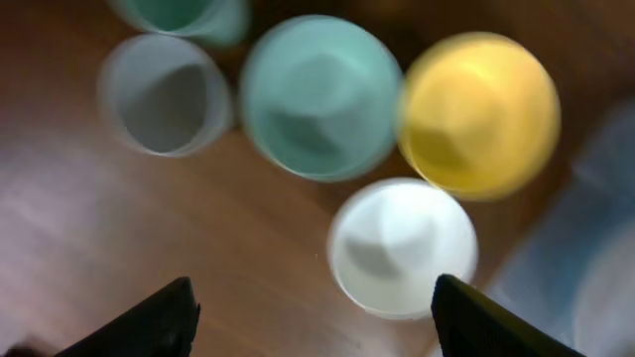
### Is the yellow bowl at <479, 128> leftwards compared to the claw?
no

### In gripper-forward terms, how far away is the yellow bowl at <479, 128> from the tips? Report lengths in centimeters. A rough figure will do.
Looks like 21 cm.

